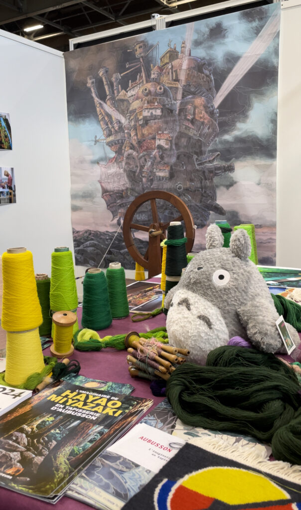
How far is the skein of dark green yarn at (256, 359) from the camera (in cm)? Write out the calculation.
Edge pixels: (206, 360), (295, 373)
Real size ≈ 20.4 cm
Apparent size = √((295 - 206)² + (373 - 360)²) = 90 px
Focal length ≈ 390 px
Depth = focal length × real size / apparent size = 390 × 20.4 / 90 = 88.4 cm
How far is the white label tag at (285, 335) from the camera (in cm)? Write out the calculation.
Edge pixels: (279, 317), (292, 352)
Real size ≈ 9.6 cm
Apparent size = √((292 - 279)² + (352 - 317)²) = 37 px
Depth = focal length × real size / apparent size = 390 × 9.6 / 37 = 101.2 cm
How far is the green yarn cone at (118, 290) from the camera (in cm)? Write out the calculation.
Edge pixels: (113, 262), (120, 319)
Real size ≈ 22.0 cm
Apparent size = √((120 - 113)² + (319 - 262)²) = 57 px
Depth = focal length × real size / apparent size = 390 × 22.0 / 57 = 150.5 cm
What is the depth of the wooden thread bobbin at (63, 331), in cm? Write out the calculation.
Edge pixels: (64, 311), (62, 358)
Real size ≈ 13.6 cm
Apparent size = √((64 - 62)² + (358 - 311)²) = 47 px
Depth = focal length × real size / apparent size = 390 × 13.6 / 47 = 112.9 cm
